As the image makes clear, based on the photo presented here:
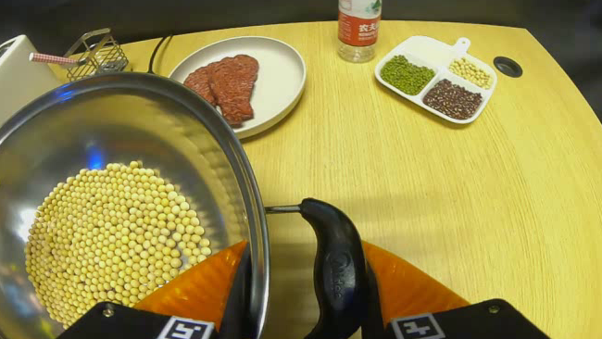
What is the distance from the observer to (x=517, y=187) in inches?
10.95

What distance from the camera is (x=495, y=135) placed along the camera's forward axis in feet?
1.044

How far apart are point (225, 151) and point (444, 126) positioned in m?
0.290

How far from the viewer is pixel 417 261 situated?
254mm

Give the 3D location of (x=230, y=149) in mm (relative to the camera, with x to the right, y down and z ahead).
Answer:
(-34, -10, 140)

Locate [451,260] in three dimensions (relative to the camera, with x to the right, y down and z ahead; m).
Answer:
(0.143, 0.105, 0.250)

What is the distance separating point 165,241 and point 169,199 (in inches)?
1.33

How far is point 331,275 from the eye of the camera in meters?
0.108

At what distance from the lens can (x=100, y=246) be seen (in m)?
0.171

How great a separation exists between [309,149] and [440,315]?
0.278 meters

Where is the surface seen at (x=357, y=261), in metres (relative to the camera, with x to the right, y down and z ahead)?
(0.022, 0.042, 0.112)

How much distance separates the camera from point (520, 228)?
0.253m

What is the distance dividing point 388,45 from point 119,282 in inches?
19.20

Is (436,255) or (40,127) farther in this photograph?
(436,255)

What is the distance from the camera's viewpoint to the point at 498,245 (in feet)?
0.815

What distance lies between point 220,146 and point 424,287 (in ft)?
0.386

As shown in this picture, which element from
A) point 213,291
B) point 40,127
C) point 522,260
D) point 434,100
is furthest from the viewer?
point 434,100

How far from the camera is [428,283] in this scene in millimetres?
94

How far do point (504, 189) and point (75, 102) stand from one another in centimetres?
42.3

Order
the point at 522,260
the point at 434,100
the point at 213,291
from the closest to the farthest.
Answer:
the point at 213,291 < the point at 522,260 < the point at 434,100

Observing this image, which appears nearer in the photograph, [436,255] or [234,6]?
[436,255]

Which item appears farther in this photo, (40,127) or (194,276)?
(40,127)

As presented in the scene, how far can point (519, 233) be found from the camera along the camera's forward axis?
25.0 centimetres
